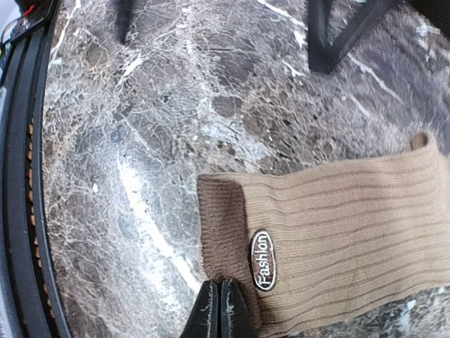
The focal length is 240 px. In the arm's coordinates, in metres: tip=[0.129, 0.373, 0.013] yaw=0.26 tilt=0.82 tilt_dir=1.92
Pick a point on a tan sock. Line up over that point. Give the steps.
Tan sock: at (358, 229)
Where the gripper would land: (219, 291)
Gap right in the image ≈ 0.064 m
Gap up in the image ≈ 0.024 m
Image right, in the arm's axes = (cos(yaw), sin(yaw)) = (cos(0.26), sin(0.26)) = (0.966, 0.257)
Image up, in the arm's axes = (-sin(yaw), cos(yaw)) = (-0.257, 0.966)
Move = gap right × image right + gap up × image up = 0.064 × (0.966, 0.257) + 0.024 × (-0.257, 0.966) = (0.056, 0.040) m
New position = tip + move = (0.129, 0.373) + (0.056, 0.040) = (0.185, 0.413) m
Length of the move = √(0.056² + 0.040²) = 0.069 m
Lined up before the move (within 0.02 m)? 0.069 ≥ 0.02, so no
